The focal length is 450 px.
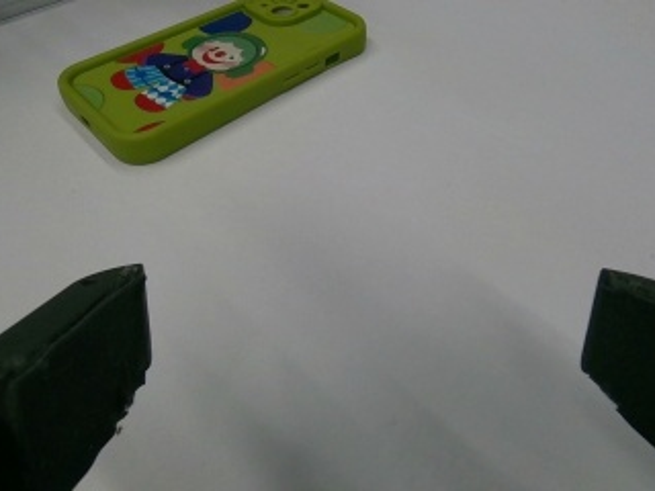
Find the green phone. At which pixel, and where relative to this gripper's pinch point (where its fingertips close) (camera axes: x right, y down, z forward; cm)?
(209, 70), offset (-6.5, -9.2, 10.4)

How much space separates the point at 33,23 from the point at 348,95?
20.4 centimetres

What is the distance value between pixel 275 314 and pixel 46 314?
86 mm

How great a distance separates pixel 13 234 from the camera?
0.555 ft

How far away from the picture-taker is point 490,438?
125mm

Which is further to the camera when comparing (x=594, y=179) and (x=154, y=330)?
(x=594, y=179)

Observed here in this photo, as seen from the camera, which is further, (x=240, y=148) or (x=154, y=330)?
(x=240, y=148)

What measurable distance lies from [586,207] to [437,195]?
5.9 cm

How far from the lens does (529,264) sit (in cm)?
16.1

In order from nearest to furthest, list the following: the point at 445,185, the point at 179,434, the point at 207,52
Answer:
1. the point at 179,434
2. the point at 445,185
3. the point at 207,52

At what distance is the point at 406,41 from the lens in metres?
0.257

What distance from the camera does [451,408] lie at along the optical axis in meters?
0.130

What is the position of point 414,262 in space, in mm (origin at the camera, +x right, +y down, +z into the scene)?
(31, 6, 162)

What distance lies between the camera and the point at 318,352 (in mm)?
140

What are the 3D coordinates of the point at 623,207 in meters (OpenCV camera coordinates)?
(0.118, -0.015, 0.179)

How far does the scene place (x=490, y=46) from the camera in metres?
0.254

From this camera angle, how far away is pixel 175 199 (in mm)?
180

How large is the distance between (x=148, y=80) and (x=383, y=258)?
144mm
